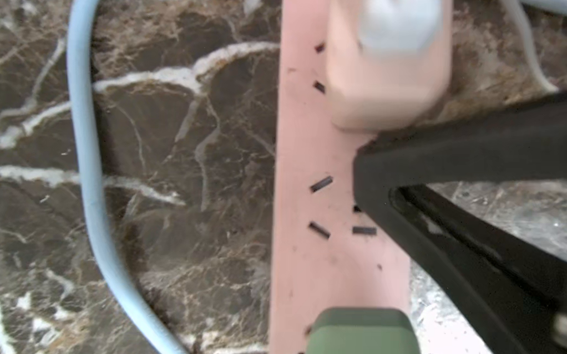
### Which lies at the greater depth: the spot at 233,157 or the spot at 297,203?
Between the spot at 297,203 and the spot at 233,157, the one that lies farther from the camera is the spot at 233,157.

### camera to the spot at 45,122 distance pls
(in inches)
The spot at 45,122 has a depth from the camera of 6.8 inches.

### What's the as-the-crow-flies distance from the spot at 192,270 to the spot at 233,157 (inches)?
Going straight from the spot at 192,270 to the spot at 233,157 covers 1.9 inches.

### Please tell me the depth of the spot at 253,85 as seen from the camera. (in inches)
Measured from the camera, the spot at 253,85 is 6.1 inches away.

